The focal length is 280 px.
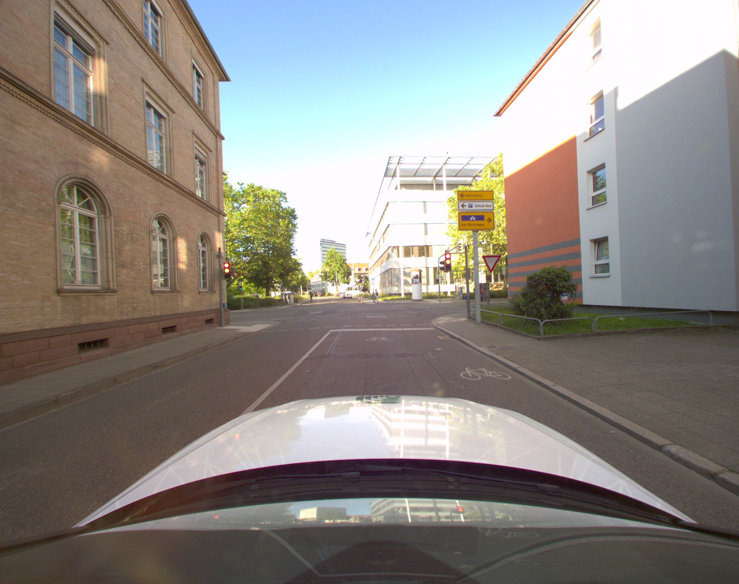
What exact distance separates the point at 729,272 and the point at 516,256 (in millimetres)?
9222

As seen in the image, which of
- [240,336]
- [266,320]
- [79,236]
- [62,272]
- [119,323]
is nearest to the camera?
[62,272]

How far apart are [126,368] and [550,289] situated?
11.5 meters

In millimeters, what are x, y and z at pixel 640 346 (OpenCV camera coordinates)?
(5803, 1217, 6041)

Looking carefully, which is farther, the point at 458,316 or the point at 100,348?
the point at 458,316

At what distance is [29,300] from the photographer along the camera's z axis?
5739 millimetres

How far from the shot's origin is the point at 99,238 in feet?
25.3

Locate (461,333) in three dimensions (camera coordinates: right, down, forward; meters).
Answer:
(2.95, 1.45, 9.42)

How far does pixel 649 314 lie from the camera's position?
936 centimetres

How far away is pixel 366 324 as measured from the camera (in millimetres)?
13105

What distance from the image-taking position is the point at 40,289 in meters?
5.96

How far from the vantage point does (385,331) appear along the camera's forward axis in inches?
418

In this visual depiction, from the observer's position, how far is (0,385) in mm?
5109

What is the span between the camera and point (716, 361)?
15.3 ft

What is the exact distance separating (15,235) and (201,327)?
24.0 feet

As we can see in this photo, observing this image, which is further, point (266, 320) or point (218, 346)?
point (266, 320)

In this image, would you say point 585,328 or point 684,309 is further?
point 684,309

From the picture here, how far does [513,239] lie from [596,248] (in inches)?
211

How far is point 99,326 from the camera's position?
725 cm

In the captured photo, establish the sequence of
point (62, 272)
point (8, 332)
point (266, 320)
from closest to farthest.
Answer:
point (8, 332), point (62, 272), point (266, 320)

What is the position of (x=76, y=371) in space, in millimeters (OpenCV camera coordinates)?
(-6451, 1728, 5974)

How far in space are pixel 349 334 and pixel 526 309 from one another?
6085mm

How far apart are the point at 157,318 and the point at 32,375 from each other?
3985 mm
